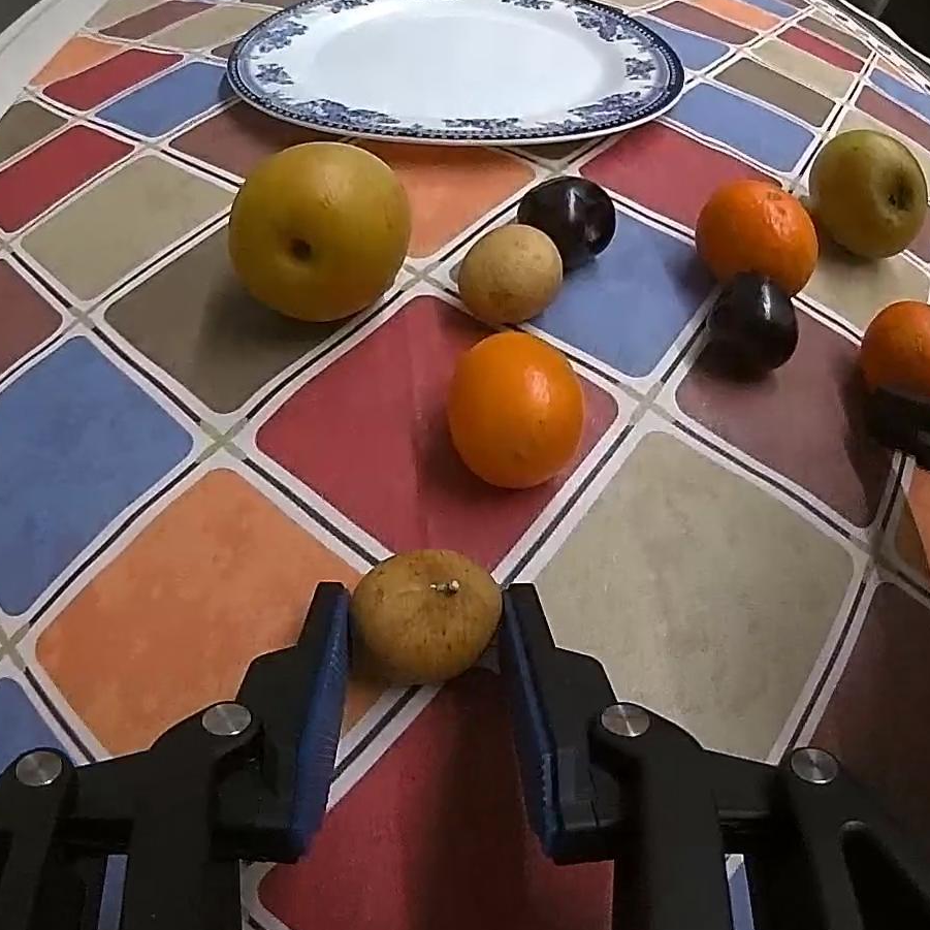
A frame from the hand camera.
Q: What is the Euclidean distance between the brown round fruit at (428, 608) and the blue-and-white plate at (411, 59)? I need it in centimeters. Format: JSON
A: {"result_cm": 27.1}
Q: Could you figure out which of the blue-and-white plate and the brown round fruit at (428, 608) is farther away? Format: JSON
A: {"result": "blue-and-white plate"}
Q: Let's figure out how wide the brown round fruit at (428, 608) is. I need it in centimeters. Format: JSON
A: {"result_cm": 2.6}
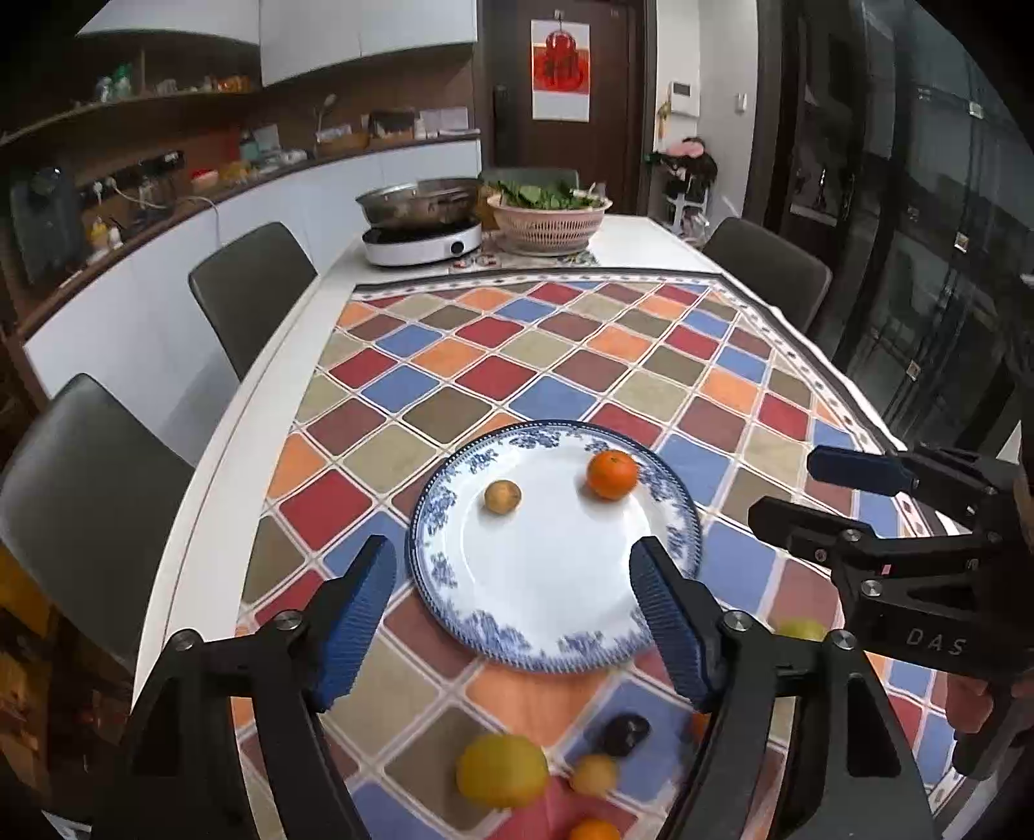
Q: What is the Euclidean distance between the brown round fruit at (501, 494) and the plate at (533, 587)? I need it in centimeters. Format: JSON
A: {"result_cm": 7.4}
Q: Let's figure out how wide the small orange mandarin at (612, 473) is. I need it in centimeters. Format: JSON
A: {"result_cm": 4.0}
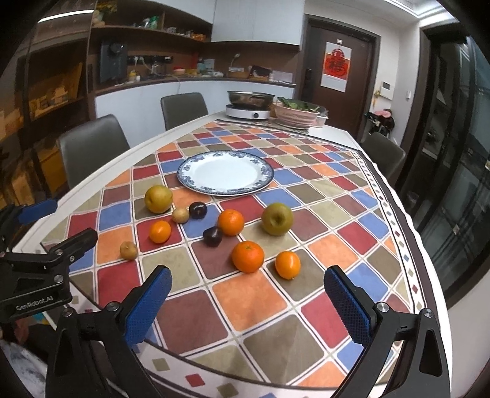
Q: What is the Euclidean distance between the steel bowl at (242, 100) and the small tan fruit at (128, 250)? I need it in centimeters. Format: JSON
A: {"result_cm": 90.5}
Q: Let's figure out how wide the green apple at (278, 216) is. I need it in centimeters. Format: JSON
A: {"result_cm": 4.6}
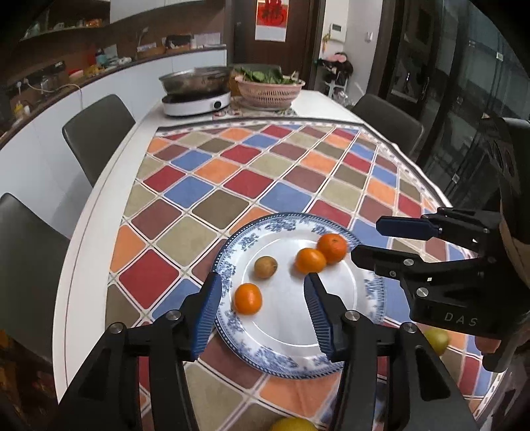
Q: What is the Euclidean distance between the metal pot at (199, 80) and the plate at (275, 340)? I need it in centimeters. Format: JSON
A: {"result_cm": 66.2}
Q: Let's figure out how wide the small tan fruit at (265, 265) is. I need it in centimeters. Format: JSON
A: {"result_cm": 2.7}
